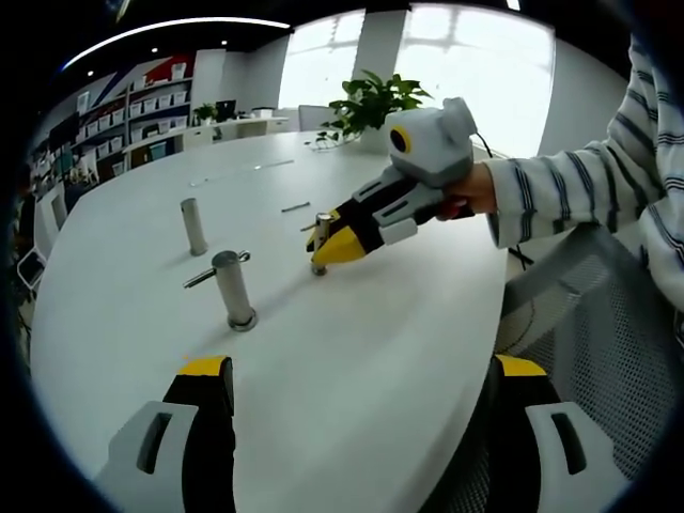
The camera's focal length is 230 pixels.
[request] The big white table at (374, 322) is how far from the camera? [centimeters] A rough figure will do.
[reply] 19
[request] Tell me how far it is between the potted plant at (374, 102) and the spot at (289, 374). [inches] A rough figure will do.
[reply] 35
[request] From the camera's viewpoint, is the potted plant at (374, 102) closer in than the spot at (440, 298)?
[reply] No
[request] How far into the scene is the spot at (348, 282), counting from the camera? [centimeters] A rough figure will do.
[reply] 23
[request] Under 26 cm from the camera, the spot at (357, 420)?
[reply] Yes
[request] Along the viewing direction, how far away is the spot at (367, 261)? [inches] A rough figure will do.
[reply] 10
